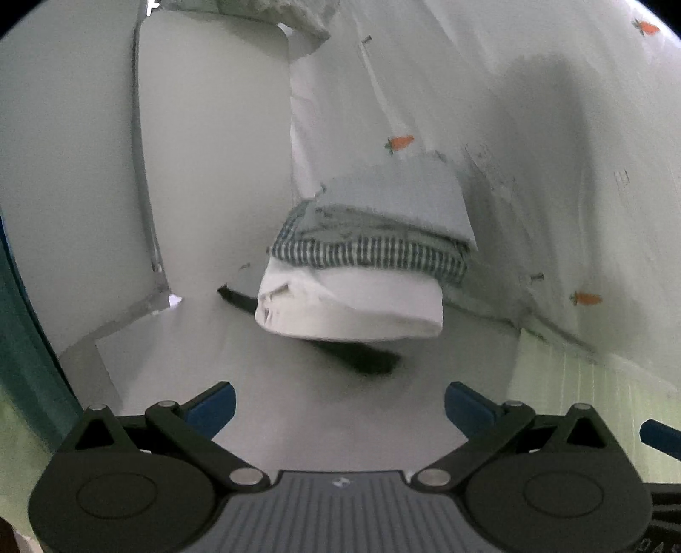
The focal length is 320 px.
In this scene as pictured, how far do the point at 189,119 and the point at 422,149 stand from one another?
0.456 m

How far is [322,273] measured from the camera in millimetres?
399

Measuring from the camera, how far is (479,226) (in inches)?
19.96

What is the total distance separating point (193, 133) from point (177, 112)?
0.201 ft

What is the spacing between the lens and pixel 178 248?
593mm

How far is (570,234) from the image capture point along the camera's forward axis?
1.330 feet

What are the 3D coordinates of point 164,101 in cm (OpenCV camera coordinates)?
(-33.1, -38.7, 44.0)

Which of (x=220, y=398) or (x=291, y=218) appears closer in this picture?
(x=220, y=398)

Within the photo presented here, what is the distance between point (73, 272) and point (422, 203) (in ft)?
2.058

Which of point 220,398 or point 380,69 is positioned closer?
point 220,398

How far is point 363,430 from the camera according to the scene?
403 mm

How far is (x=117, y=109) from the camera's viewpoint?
38.9 cm

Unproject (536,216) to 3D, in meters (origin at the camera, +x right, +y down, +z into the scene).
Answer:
(0.322, -0.145, 0.432)

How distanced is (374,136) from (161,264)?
50.9cm

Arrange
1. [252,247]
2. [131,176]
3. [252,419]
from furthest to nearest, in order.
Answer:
[252,247]
[131,176]
[252,419]

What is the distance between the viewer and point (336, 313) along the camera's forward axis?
1.242 feet

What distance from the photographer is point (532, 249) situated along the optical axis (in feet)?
1.513

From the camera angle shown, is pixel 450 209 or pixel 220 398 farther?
pixel 450 209

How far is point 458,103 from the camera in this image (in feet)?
1.416

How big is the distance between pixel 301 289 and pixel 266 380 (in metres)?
0.163

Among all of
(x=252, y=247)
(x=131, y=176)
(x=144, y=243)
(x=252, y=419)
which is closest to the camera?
(x=252, y=419)

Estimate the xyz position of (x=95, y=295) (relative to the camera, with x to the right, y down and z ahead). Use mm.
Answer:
(-478, -18, 486)

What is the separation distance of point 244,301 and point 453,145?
0.475m
